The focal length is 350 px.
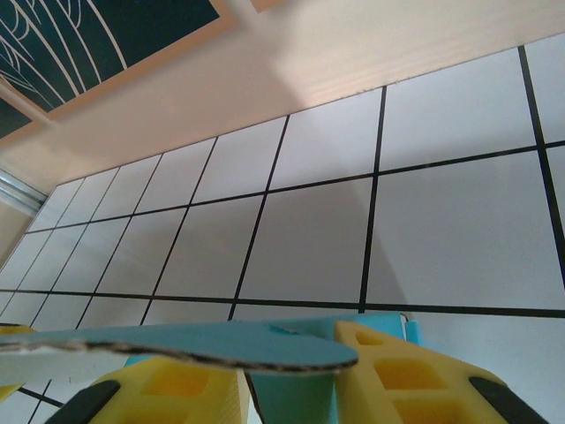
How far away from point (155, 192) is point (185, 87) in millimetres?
131

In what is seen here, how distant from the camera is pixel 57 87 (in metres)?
0.406

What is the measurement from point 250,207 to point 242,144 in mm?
94

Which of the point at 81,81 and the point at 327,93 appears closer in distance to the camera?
the point at 327,93

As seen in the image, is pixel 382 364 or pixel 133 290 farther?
pixel 133 290

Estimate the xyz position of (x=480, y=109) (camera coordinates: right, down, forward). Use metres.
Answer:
(0.138, -0.074, 0.240)

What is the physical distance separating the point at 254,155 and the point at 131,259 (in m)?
0.171

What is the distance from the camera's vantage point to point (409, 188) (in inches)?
9.28

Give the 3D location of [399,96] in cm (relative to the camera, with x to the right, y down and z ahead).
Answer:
(9.7, -9.9, 28.8)

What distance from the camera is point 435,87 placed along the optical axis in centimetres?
27.2

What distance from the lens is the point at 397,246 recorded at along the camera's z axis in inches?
8.57

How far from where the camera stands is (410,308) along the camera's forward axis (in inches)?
7.62

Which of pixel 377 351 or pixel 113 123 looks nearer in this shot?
pixel 377 351

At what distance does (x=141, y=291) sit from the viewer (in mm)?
330

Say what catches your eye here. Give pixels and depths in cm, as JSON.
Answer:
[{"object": "pale wooden back wall", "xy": [353, 62], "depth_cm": 29.3}]

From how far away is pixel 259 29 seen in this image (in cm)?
28.8

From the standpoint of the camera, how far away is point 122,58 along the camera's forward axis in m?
0.347

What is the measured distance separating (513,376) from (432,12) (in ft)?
0.773
